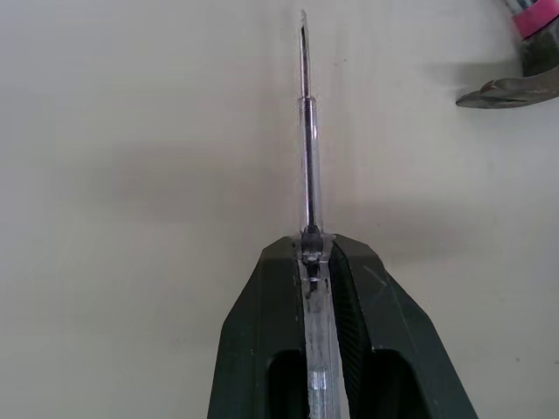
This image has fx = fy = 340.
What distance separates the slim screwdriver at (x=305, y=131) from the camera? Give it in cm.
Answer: 10.7 cm
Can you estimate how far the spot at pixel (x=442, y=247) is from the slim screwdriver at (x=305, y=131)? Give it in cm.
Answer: 5.9 cm
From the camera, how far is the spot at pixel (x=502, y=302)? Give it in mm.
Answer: 117 mm
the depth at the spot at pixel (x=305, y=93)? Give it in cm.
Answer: 10.6 cm
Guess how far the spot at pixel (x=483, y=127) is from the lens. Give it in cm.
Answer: 11.4 cm
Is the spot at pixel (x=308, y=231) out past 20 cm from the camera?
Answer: no
